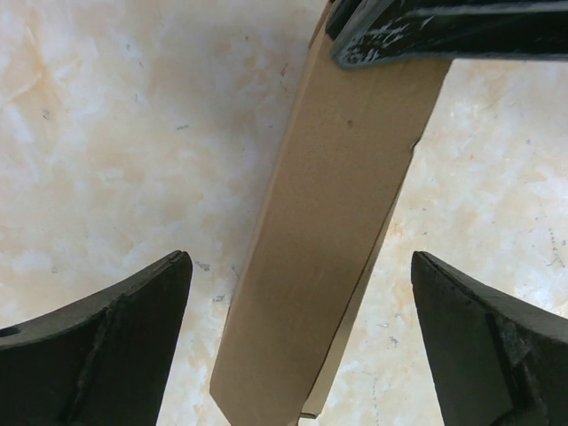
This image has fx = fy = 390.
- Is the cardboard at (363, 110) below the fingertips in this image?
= no
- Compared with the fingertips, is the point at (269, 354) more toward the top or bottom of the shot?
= bottom
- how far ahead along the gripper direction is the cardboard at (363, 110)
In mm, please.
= 36
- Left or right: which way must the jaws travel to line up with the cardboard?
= right
